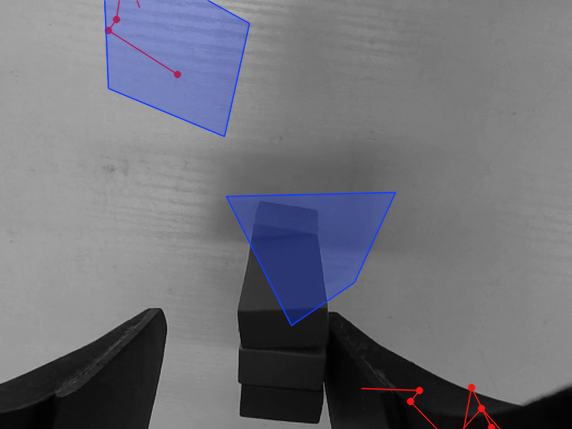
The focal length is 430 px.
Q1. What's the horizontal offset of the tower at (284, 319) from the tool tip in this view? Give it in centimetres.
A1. right 1.3cm

